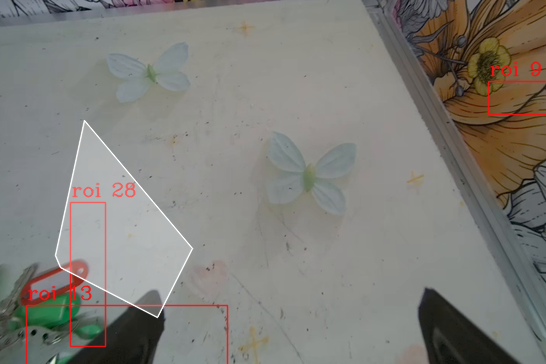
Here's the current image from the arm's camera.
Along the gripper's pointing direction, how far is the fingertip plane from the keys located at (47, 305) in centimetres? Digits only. 8.5
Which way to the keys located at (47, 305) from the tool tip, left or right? left
